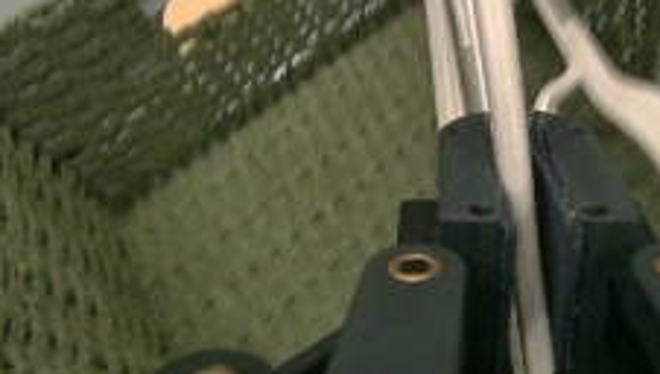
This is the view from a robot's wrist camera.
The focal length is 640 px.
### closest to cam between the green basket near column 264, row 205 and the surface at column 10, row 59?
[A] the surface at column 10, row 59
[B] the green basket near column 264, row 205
A

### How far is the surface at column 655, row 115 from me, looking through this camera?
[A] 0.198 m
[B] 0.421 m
A

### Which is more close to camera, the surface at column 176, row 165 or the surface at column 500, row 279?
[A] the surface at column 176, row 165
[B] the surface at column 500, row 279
B

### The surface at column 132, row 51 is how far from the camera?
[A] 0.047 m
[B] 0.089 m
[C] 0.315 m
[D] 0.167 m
C

